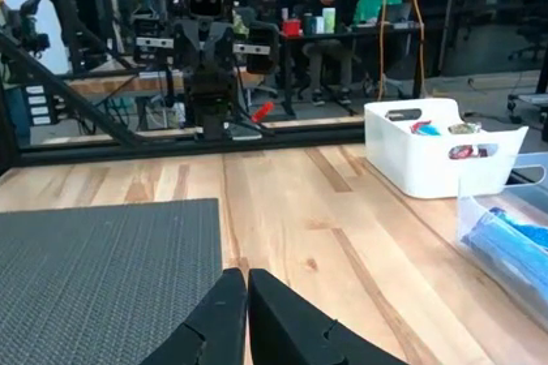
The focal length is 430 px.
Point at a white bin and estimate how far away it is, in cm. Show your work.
Position in the image: (411, 157)
Opposite edges: (367, 147), (519, 147)
Size in pixels = 519 − 367 = 152 px
True size ≈ 18.9 cm
Depth = focal length × true size / size in pixels = 430 × 18.9 / 152 = 53.5 cm
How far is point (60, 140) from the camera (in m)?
0.90
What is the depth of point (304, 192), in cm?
56.7
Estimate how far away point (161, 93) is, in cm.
168.2
